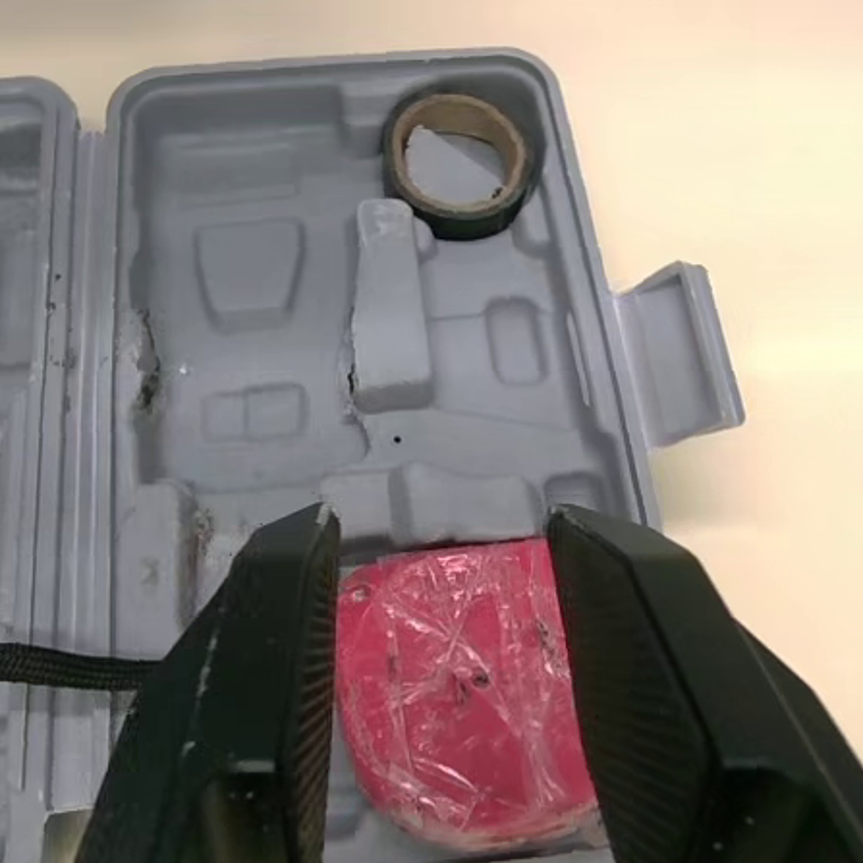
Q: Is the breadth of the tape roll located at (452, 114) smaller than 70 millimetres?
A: Yep.
